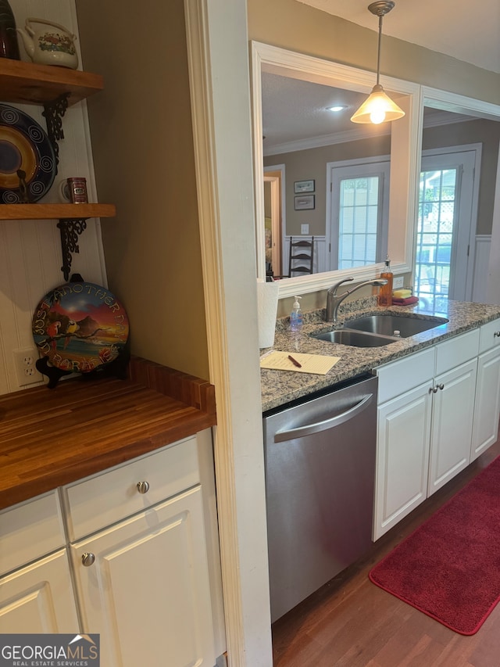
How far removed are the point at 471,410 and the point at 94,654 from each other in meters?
2.07

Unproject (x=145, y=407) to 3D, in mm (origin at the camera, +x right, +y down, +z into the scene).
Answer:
(-293, 207, 1334)

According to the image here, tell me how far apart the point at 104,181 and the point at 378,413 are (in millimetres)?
1284

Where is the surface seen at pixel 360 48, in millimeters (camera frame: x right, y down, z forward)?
(544, -1400, 2334)

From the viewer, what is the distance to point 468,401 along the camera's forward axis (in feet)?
7.98

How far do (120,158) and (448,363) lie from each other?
5.47ft

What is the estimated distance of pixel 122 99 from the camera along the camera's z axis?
4.42 ft

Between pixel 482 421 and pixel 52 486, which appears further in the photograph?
pixel 482 421

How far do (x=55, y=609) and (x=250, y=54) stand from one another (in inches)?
77.0

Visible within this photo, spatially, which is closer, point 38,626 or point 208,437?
point 38,626

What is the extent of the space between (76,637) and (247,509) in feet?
1.67

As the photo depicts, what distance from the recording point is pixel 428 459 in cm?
221

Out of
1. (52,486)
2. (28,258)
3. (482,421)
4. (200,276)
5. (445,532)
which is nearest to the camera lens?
(52,486)

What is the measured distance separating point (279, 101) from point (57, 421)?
3.39 meters

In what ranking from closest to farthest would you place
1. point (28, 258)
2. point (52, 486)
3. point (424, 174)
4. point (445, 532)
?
point (52, 486) < point (28, 258) < point (445, 532) < point (424, 174)

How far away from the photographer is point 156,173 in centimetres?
129

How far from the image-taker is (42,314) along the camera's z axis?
4.71 feet

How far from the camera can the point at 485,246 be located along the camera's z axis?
4.45 metres

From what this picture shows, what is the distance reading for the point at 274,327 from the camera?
2.04 metres

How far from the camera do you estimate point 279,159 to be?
251 inches

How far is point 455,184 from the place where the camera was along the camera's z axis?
4582mm

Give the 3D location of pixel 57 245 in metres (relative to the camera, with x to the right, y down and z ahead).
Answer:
(-0.61, -0.28, 1.50)

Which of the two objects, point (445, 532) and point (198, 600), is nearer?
point (198, 600)
